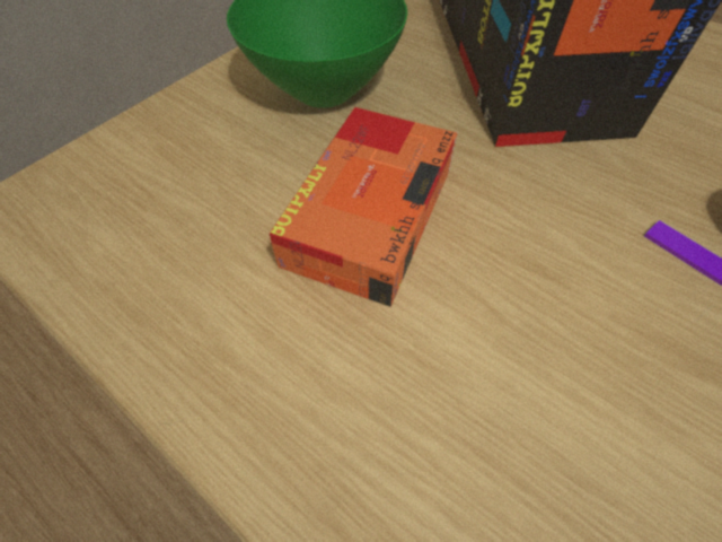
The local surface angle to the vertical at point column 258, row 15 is 26 deg.
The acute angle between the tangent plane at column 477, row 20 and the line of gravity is 0 deg.
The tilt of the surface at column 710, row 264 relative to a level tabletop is 1 deg.
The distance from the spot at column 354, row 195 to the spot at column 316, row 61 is 9.2 cm.
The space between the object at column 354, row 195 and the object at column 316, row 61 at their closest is 1.9 cm.
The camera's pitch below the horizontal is 56 deg.
